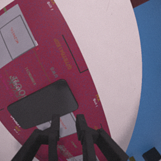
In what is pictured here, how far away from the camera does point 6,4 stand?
12.2cm

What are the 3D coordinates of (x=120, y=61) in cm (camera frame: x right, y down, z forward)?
(8.5, -4.0, 20.1)

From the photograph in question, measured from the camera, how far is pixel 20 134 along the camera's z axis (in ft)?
0.677

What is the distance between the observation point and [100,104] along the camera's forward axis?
0.717ft

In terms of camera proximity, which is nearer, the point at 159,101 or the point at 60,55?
the point at 60,55

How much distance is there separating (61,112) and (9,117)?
0.135 metres

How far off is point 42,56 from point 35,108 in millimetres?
106

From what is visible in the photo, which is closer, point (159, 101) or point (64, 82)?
point (64, 82)

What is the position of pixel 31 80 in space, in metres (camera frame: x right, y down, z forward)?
(-0.094, 0.000, 0.177)

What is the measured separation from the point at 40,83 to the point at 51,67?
3.8cm

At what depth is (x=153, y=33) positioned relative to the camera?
3.377 feet

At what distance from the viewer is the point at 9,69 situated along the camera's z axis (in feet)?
0.532

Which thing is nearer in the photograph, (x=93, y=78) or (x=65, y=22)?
(x=65, y=22)

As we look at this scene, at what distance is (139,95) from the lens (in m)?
0.237

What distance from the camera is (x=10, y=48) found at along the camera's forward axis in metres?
0.152

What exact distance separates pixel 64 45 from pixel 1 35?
132 millimetres

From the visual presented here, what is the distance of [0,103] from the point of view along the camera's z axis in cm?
17.5
